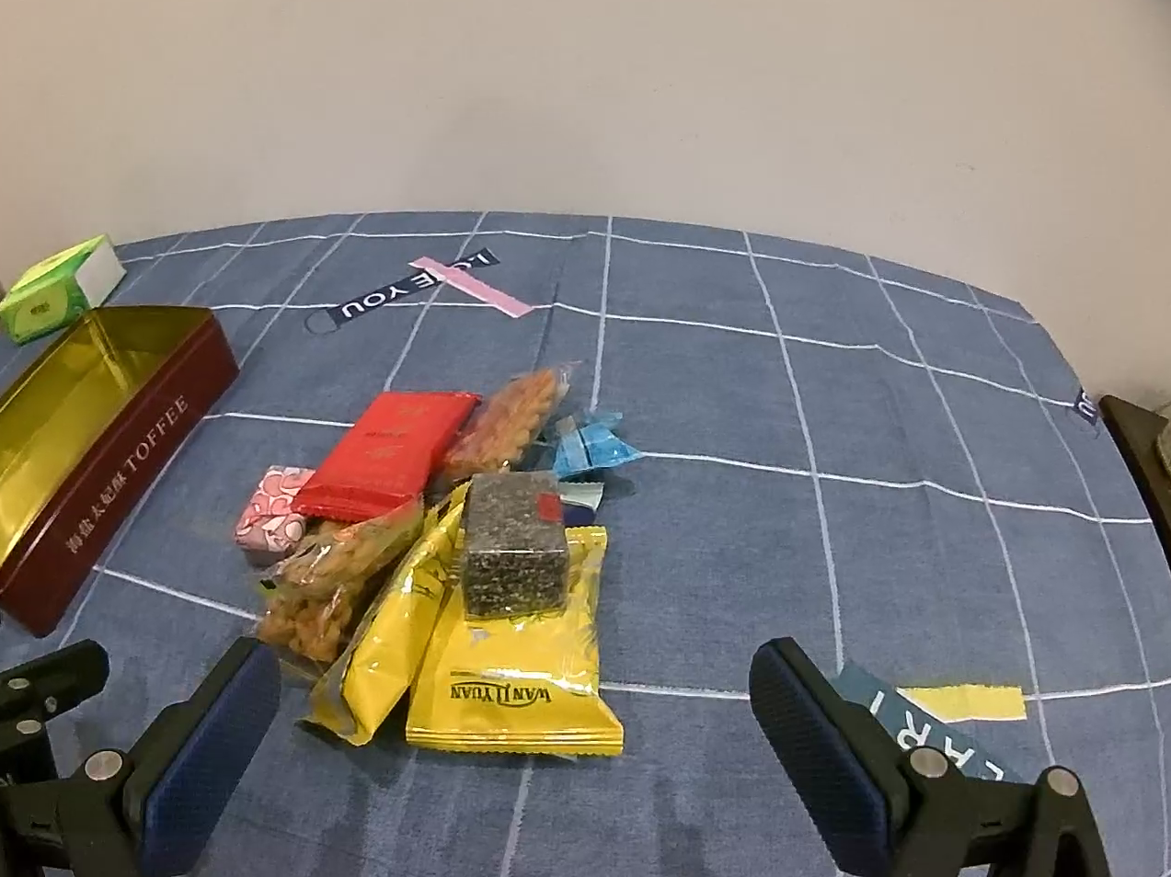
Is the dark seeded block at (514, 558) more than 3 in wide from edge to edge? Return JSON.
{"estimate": false}
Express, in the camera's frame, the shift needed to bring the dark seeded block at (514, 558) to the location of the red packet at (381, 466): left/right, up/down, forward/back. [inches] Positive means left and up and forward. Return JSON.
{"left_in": 2.5, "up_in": 1.3, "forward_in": 2.9}
